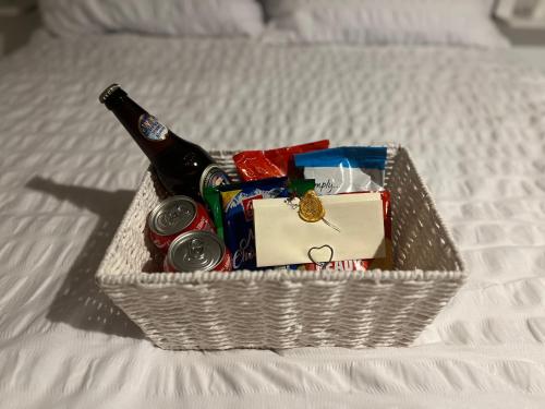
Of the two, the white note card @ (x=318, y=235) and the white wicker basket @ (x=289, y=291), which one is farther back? The white note card
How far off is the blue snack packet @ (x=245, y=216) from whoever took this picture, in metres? 0.647 m
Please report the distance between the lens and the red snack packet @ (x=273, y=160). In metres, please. 0.712 m
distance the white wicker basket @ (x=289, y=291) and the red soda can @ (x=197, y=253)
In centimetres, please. 11.0 cm
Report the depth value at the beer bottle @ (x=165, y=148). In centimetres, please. 70.8 cm
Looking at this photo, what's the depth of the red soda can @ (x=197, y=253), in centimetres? 58.7 cm
